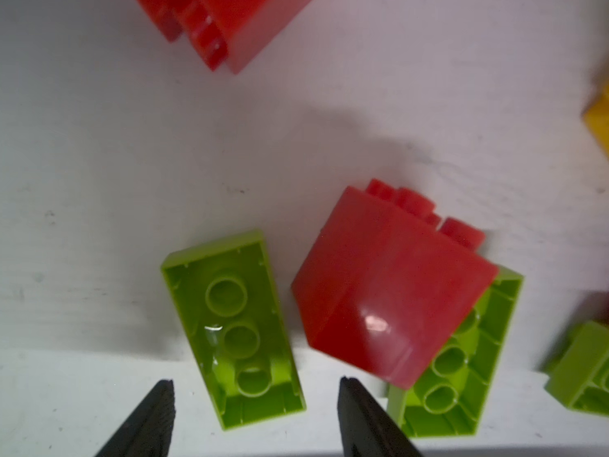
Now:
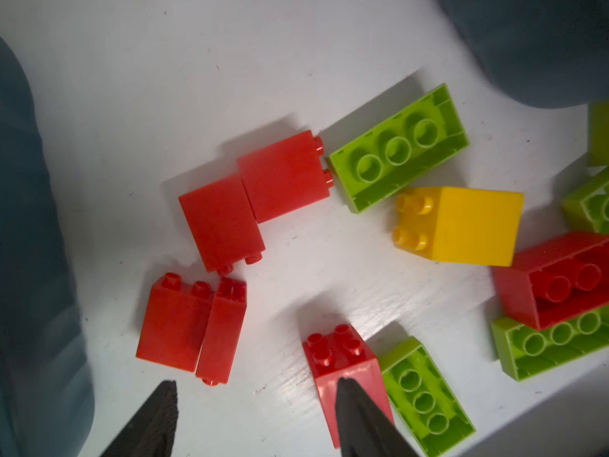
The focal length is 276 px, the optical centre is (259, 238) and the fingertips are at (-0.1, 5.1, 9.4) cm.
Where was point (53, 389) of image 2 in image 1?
out of view
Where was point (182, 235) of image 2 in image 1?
out of view
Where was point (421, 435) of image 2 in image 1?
[409, 401]
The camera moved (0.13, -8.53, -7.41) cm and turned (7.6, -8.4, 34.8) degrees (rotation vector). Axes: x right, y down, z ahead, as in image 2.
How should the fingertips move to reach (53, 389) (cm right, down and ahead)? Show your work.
Match in image 1: out of view, so can't triangulate
Estimated depth: about 12.3 cm
Right of the camera: about -9.2 cm
Down from the camera: about 6.3 cm
Offset = (right, down, depth) - fingertips = (-9.2, 6.3, 12.3) - (-0.1, 5.1, 9.4) = (-9.1, 1.2, 2.9) cm
Would closing now pinch that exact spot? no
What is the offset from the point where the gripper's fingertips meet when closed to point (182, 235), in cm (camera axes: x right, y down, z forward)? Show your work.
Match in image 1: out of view, so can't triangulate
Estimated depth: about 15.1 cm
Right of the camera = (x - centre x) * depth / focal length = (182 - 259) * 15.1 / 276 = -4.2 cm
Down from the camera = (y - centre y) * depth / focal length = (235 - 238) * 15.1 / 276 = -0.2 cm
Offset = (right, down, depth) - fingertips = (-4.2, -0.2, 15.1) - (-0.1, 5.1, 9.4) = (-4.1, -5.3, 5.7) cm
Would closing now pinch that exact spot? no
